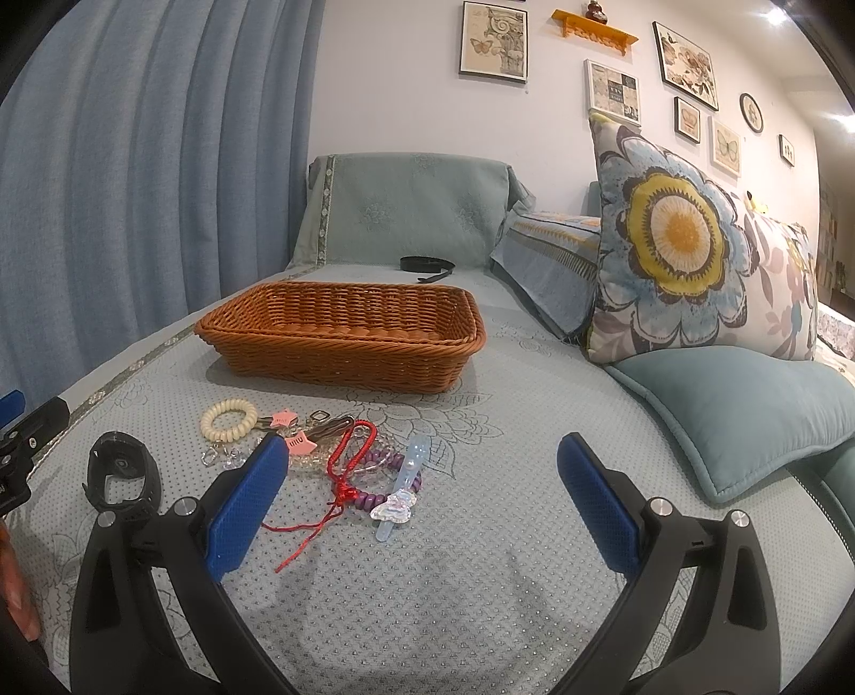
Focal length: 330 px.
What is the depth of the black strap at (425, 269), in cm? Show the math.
True size ≈ 17.1 cm
Edge pixels: (401, 269), (452, 269)
Size in the image = 452 − 401 = 51 px
Depth = focal length × true size ÷ size in the image = 330 × 17.1 ÷ 51 = 110.6 cm
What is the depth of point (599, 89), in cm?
100.9
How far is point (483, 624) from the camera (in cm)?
11.4
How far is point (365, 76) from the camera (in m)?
1.067
